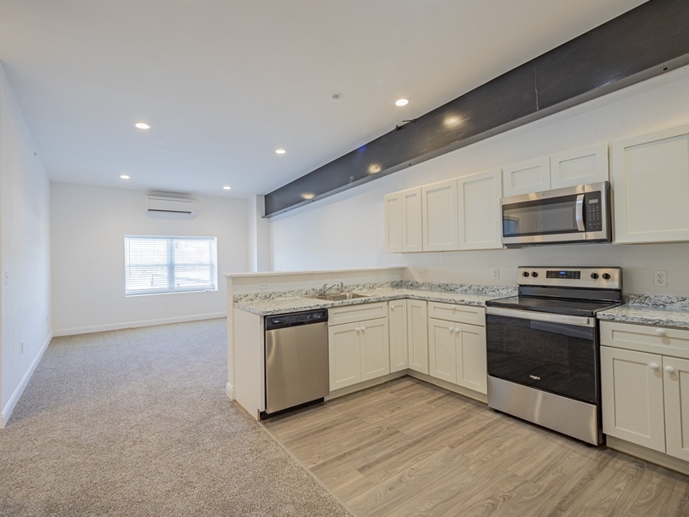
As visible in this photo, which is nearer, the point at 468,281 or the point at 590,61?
the point at 590,61

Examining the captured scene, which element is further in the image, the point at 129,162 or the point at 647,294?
the point at 129,162

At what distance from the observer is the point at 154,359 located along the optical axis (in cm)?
455

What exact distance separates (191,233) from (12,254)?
447 cm

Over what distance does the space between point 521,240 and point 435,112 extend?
1.57 meters

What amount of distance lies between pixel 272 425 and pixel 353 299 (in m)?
1.28

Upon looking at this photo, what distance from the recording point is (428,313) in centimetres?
342

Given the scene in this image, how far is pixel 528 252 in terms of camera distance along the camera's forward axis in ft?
10.4

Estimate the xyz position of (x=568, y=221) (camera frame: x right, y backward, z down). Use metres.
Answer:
(1.64, -2.61, -0.27)

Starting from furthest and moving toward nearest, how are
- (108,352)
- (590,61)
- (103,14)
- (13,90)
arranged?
1. (108,352)
2. (13,90)
3. (590,61)
4. (103,14)

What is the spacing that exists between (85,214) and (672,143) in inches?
316

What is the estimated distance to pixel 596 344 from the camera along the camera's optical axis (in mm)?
2315

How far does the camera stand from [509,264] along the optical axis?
3.31m

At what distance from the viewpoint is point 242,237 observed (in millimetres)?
8075

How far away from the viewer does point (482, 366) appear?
9.80 feet

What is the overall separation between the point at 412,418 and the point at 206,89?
3330 mm

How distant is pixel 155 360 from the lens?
177 inches

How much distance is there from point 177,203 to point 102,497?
6.15 meters

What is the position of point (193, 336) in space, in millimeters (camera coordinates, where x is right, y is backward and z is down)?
(-2655, -5842, 1353)

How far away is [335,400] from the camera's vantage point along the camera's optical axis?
3167 millimetres

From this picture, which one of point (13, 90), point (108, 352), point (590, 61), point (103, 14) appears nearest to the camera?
point (103, 14)

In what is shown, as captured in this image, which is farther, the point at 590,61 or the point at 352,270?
the point at 352,270

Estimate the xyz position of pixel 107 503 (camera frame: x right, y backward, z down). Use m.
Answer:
(-1.30, -1.82, 1.34)
